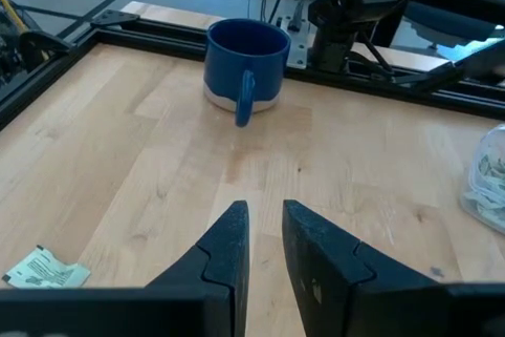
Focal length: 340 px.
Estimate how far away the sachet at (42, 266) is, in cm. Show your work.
Actual size ≈ 5.3 cm
Edges: (14, 266), (83, 266)
Apparent size = 83 - 14 = 69 px
Depth = focal length × actual size / apparent size = 340 × 5.3 / 69 = 26.1 cm
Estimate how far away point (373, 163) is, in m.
0.399
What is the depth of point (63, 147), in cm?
36.8
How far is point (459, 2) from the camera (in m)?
0.821
